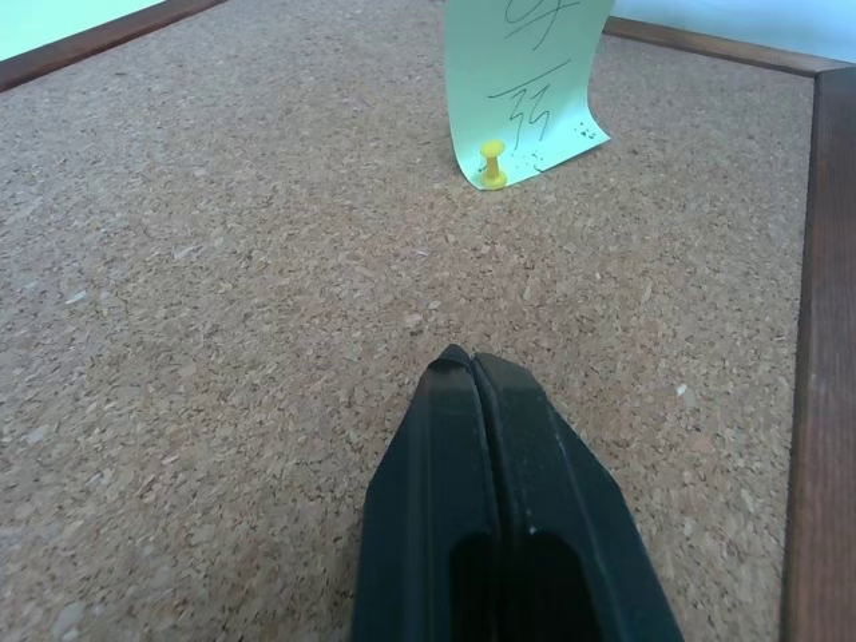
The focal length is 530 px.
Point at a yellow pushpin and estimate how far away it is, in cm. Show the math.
Location: (495, 179)
Endpoints: (491, 140), (495, 188)
Size in pixels = √((495 − 491)² + (188 − 140)²) = 48 px
True size ≈ 1.4 cm
Depth = focal length × true size / size in pixels = 530 × 1.4 / 48 = 15.5 cm
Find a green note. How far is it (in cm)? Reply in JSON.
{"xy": [518, 54], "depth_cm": 13.6}
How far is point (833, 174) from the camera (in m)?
0.161
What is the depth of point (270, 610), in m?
0.079
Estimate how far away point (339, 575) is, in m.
0.082
